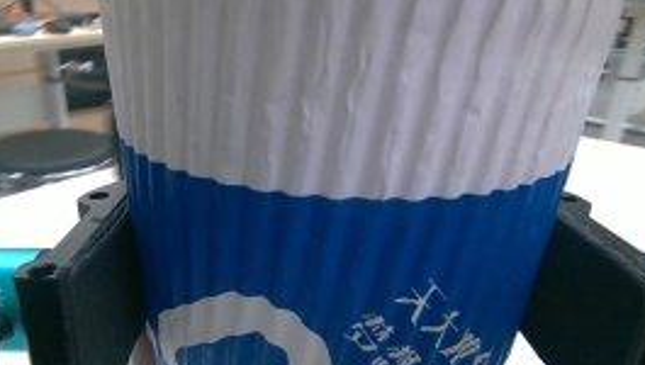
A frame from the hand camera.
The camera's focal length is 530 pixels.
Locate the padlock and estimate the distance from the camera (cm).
No padlock in this image
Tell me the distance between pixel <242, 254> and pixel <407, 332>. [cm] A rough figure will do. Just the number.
2
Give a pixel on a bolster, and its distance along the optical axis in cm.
Not in the image
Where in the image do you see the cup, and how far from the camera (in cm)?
<359, 220>, 6 centimetres
